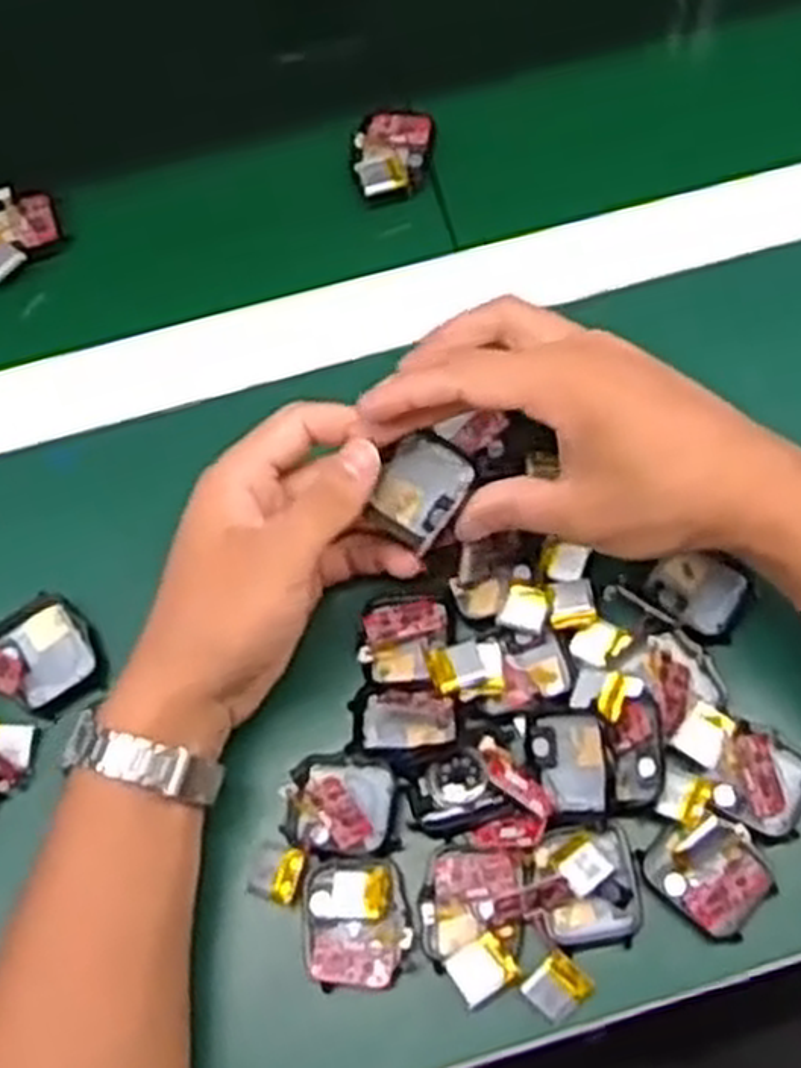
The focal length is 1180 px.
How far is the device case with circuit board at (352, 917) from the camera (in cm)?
44.9
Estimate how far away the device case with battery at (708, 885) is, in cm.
45.1
